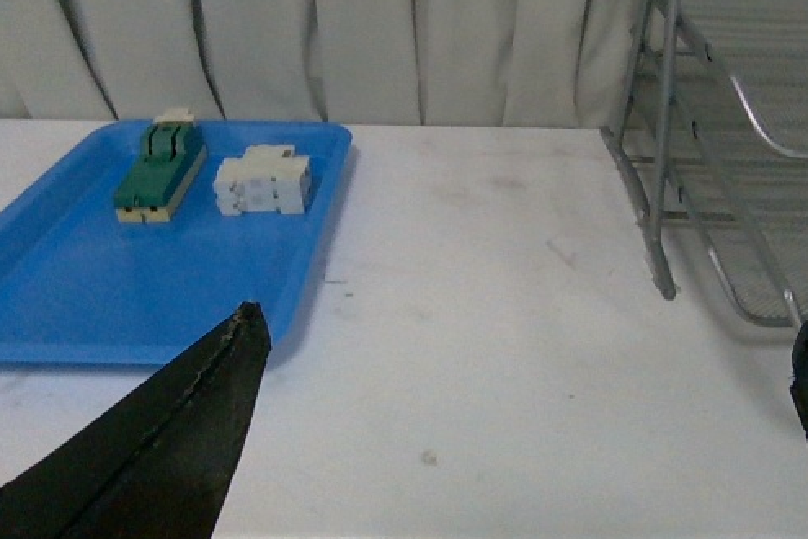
**Question:** In this image, is the green-and-beige block at <159, 173> narrower than 0.04 m? Answer yes or no.
**Answer:** no

**Question:** How far is it from the green-and-beige block at <159, 173> over to the rack at <673, 103>? Tell me briefly.
**Answer:** The estimated distance from the rack at <673, 103> to the green-and-beige block at <159, 173> is 0.449 m.

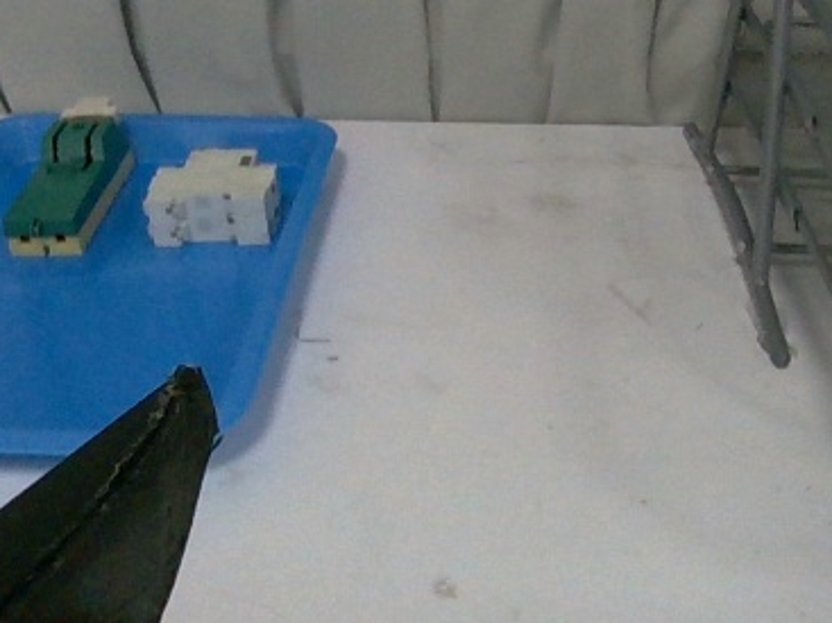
**Question:** How far is it from the green-and-beige block at <66, 182> over to the rack at <767, 91>? Tell me briefly.
**Answer:** The estimated distance from the rack at <767, 91> to the green-and-beige block at <66, 182> is 0.442 m.

